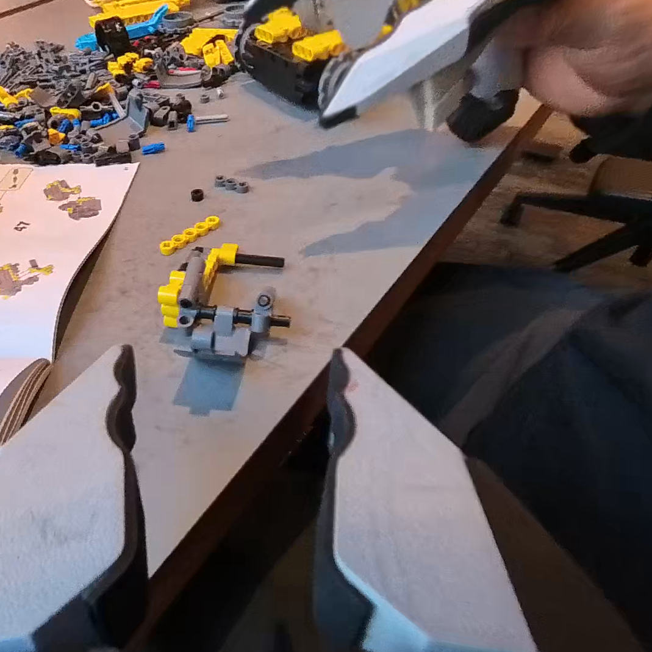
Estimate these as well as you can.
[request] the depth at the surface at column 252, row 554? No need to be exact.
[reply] Around 17 cm.
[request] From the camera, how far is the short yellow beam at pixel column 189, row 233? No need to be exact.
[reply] Approximately 27 cm.
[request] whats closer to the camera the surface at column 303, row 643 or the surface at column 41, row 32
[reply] Going with the surface at column 303, row 643.
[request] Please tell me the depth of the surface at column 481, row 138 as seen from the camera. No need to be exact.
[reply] The camera is 35 cm from the surface at column 481, row 138.
